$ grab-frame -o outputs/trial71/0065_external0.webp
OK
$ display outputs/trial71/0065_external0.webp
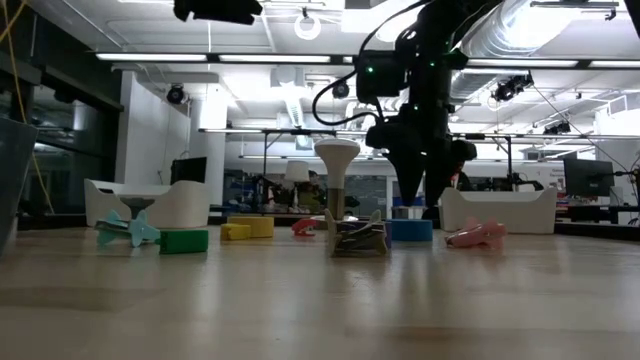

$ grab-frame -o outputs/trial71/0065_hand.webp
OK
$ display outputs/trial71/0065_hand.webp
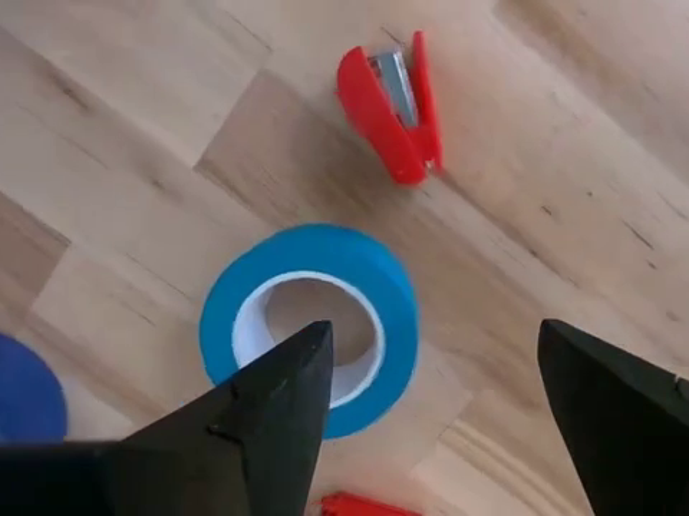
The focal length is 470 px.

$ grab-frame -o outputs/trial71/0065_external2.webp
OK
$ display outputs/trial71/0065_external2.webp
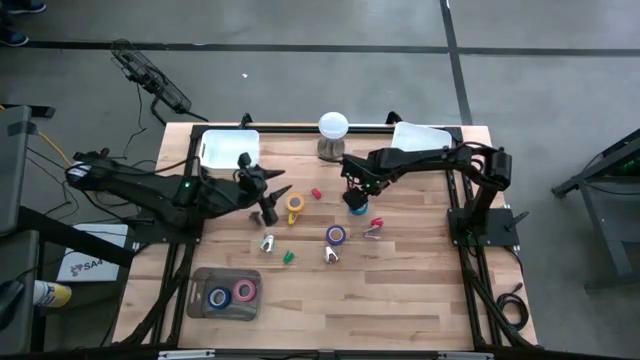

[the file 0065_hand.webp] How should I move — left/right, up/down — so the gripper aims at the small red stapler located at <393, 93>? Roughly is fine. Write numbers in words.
one centimetre to the left, five centimetres up
